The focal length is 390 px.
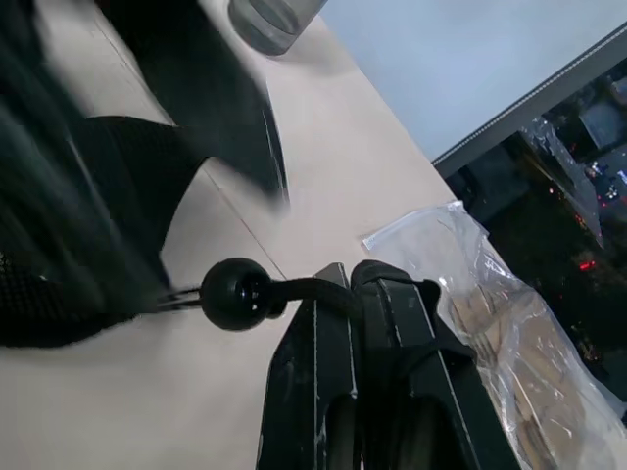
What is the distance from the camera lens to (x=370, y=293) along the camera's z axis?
2.98 inches

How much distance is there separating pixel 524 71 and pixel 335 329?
2.673ft

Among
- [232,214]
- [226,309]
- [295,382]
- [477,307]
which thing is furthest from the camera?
[477,307]

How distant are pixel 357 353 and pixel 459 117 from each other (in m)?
0.804

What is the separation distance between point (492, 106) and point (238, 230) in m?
0.668

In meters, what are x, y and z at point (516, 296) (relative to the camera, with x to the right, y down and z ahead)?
(0.216, 0.063, 0.402)

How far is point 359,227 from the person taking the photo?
0.380 metres

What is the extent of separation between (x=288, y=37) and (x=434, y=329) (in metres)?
0.423

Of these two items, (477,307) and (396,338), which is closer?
(396,338)

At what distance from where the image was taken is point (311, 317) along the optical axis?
0.069 m

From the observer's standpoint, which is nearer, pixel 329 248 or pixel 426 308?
pixel 426 308

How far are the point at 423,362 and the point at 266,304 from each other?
41 millimetres

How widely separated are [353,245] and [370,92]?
0.358 meters

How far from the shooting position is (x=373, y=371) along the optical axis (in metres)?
0.063

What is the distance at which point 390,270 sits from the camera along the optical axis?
0.276 ft

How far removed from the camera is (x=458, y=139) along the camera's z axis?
0.785 metres

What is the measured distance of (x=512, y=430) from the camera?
0.325 meters

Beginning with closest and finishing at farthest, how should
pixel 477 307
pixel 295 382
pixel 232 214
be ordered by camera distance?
pixel 295 382, pixel 232 214, pixel 477 307

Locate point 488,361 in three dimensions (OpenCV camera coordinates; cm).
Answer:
(16.5, 11.7, 35.5)

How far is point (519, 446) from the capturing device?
31.7cm

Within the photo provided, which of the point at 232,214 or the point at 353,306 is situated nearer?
the point at 353,306

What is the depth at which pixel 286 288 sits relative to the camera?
0.084 m

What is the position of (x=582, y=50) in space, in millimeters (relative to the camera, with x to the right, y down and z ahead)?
(475, -325, 667)
